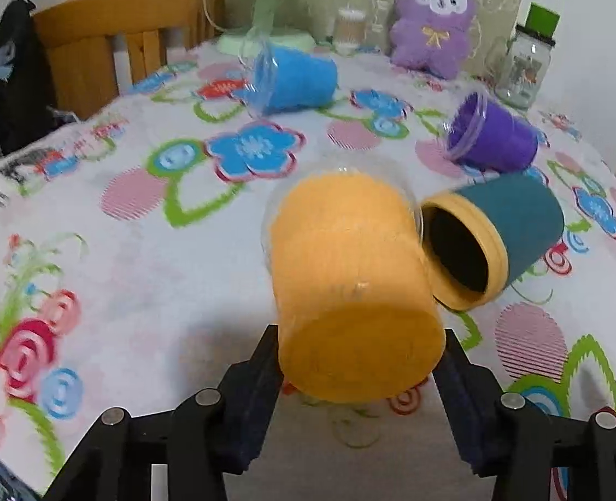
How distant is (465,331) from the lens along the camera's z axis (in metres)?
0.169

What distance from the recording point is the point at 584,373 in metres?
0.146

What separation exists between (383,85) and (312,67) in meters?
0.158

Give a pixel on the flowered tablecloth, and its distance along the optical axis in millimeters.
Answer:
(81,226), 202 millimeters

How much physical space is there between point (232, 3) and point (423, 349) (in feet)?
2.300

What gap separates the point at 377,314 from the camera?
0.086m

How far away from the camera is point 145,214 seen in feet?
0.700

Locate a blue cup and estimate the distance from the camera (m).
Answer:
[294, 81], 0.284 m

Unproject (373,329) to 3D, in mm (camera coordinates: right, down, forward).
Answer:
(17, 22, 88)

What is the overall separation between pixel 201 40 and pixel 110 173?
0.466 meters

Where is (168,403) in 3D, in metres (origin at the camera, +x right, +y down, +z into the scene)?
(-0.067, 0.070, 0.135)

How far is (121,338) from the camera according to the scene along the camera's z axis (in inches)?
6.04

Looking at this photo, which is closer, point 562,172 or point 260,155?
point 260,155

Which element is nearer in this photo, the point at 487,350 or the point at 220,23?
the point at 487,350

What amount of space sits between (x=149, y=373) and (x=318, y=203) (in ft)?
0.375

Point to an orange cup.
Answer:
[354,286]

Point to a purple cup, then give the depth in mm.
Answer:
(493, 133), 241 mm

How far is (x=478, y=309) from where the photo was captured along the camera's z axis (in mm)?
179

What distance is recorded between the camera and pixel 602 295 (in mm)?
189

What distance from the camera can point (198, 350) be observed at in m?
0.155
